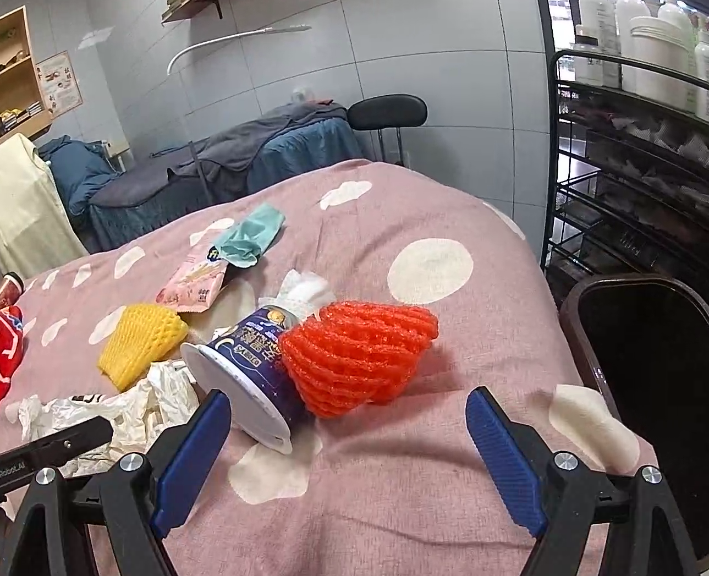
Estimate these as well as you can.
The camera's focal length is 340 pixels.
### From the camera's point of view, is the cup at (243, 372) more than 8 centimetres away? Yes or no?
Yes

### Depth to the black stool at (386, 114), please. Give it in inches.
Roughly 44.1 inches from the viewpoint.

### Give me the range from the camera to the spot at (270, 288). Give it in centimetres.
Roughly 30.6 centimetres from the viewpoint.

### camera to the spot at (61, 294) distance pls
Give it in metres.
0.517 metres.

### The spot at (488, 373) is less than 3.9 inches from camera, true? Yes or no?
No

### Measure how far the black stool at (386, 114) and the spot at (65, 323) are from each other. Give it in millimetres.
Estimated: 1158 millimetres.

